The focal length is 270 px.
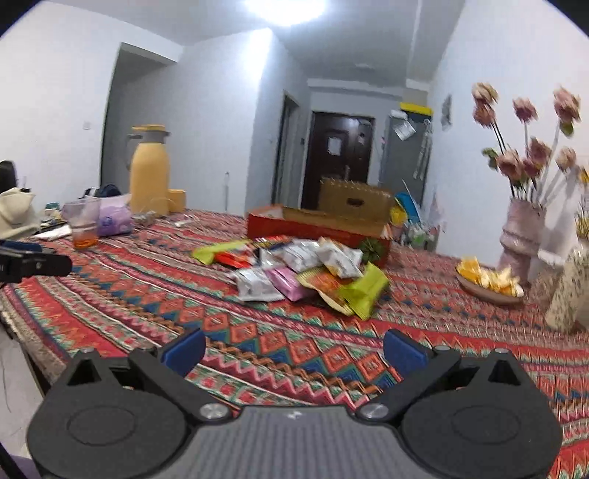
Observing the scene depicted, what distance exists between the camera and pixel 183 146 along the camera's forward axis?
307.4 cm

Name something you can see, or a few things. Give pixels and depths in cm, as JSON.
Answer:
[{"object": "open red box", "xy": [317, 227], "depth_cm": 58.7}]

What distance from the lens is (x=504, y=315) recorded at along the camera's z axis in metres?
0.400

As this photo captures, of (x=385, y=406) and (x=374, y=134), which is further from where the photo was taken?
(x=374, y=134)

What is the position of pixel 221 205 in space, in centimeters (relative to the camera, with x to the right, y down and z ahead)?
(-90.8, -73.3, 317.8)

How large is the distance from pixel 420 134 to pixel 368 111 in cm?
205.7

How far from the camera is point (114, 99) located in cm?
314.3

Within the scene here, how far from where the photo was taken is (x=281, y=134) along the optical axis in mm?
3780

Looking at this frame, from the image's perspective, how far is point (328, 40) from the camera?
102.04 inches

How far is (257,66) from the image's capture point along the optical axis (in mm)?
2545

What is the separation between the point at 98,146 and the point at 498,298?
3359 millimetres

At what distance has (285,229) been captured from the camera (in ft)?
1.998

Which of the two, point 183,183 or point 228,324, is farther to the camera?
point 183,183

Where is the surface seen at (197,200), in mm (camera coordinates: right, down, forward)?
(-1259, -829, 3249)

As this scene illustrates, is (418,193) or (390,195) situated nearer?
(390,195)

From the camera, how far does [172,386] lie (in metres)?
0.064

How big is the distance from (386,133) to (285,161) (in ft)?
5.988

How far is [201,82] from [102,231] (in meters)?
3.238
